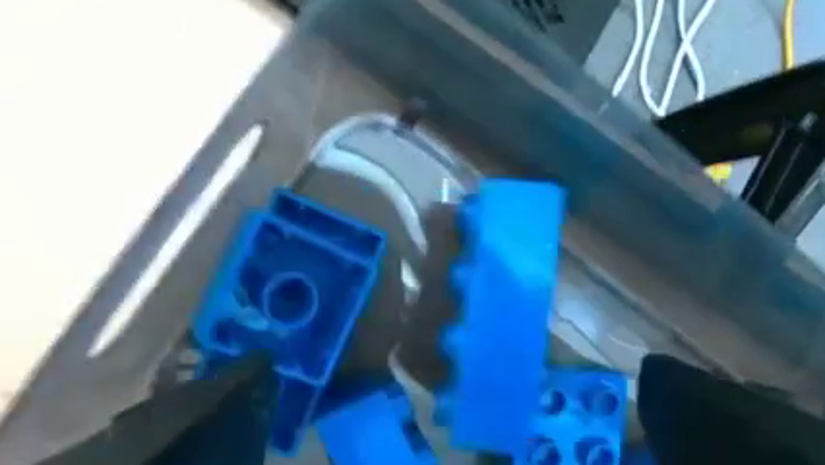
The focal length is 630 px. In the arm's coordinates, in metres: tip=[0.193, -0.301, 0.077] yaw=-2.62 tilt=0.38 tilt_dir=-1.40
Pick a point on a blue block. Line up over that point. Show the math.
Blue block: at (504, 274)
Going straight down, the gripper lands at: (404, 327)
Error right in the image: about 0.021 m
Error up in the image: about 0.016 m
Image right, in the arm's axes = (cos(yaw), sin(yaw)) = (cos(-2.62), sin(-2.62)) = (-0.867, -0.498)
Image up, in the arm's axes = (-sin(yaw), cos(yaw)) = (0.498, -0.867)
Move = error right * image right + error up * image up = 0.021 * (-0.867, -0.498) + 0.016 * (0.498, -0.867) = (-0.010, -0.024) m
Goal = tip + move = (0.193, -0.301) + (-0.010, -0.024) = (0.183, -0.325) m
Distance to move = sqrt((-0.010)^2 + (-0.024)^2) = 0.026 m
Already lined up (within 0.02 m)? 0.026 >= 0.02, so no
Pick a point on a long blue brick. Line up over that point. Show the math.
Long blue brick: at (289, 291)
Going straight down, the gripper lands at: (404, 327)
Error right in the image: about -0.032 m
Error up in the image: about 0.013 m
Image right, in the arm's axes = (cos(yaw), sin(yaw)) = (cos(-2.62), sin(-2.62)) = (-0.867, -0.498)
Image up, in the arm's axes = (-sin(yaw), cos(yaw)) = (0.498, -0.867)
Move = error right * image right + error up * image up = -0.032 * (-0.867, -0.498) + 0.013 * (0.498, -0.867) = (0.034, 0.005) m
Goal = tip + move = (0.193, -0.301) + (0.034, 0.005) = (0.227, -0.296) m
Distance to move = sqrt(0.034^2 + 0.005^2) = 0.034 m
Already lined up (within 0.02 m)? 0.034 >= 0.02, so no
